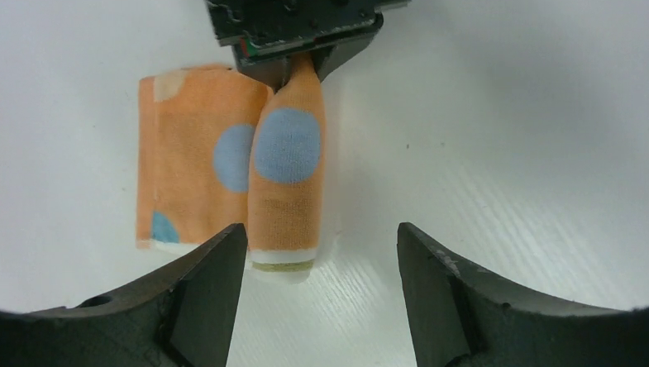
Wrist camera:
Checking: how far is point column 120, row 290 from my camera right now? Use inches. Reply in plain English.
Point column 120, row 290 is at a depth of 3.2 inches.
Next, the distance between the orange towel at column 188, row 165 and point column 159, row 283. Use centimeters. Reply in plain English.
Between the orange towel at column 188, row 165 and point column 159, row 283, the distance is 16.9 centimeters.
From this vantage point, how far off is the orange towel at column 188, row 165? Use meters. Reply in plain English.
Relative to the camera, the orange towel at column 188, row 165 sits at a depth of 0.242 meters.
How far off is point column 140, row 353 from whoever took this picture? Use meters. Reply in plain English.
Point column 140, row 353 is at a depth of 0.063 meters.
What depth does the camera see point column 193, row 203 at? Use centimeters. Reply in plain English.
Point column 193, row 203 is at a depth of 24.1 centimeters.
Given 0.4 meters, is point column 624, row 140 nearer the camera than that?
yes
